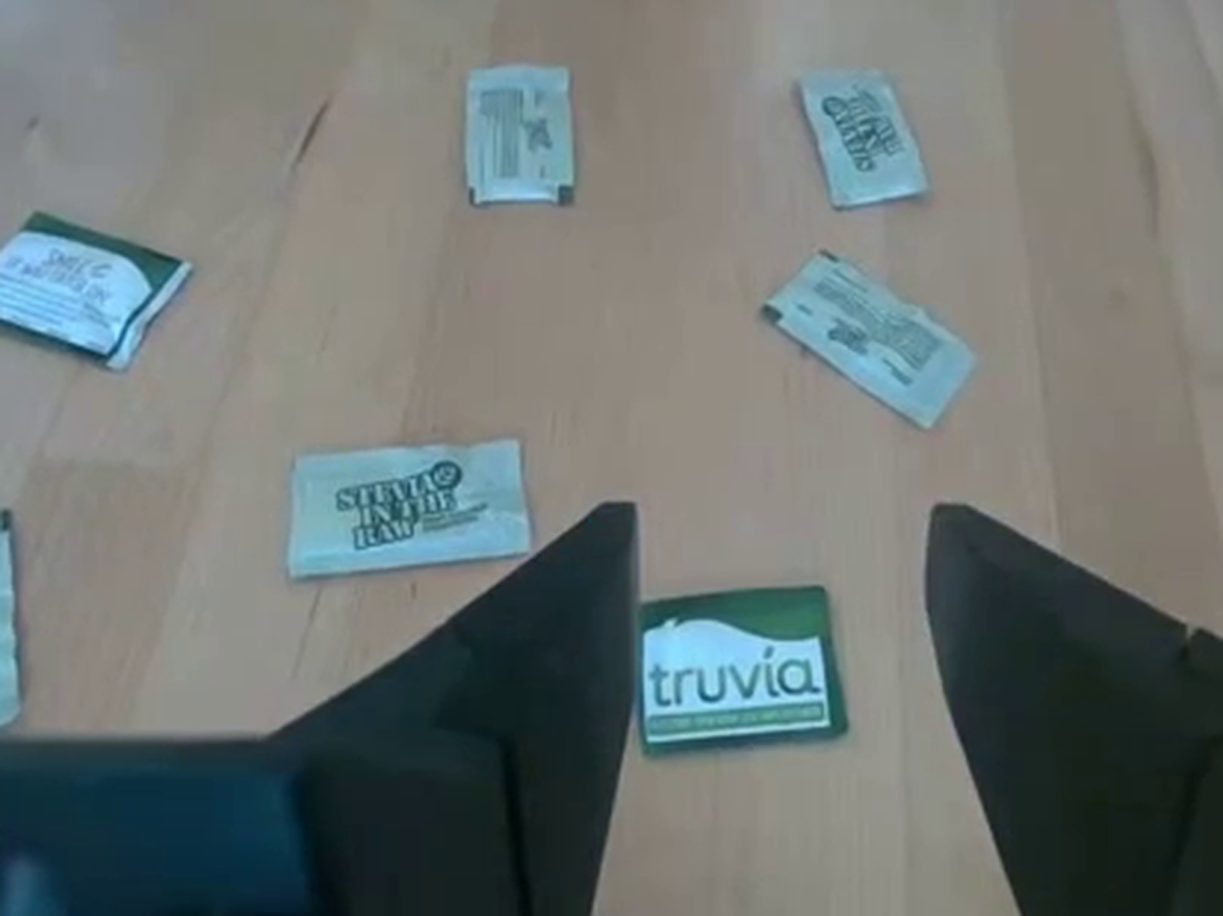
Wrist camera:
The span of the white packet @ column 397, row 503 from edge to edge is 3.3 centimeters.
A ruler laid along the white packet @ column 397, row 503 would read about 6.2 centimeters.
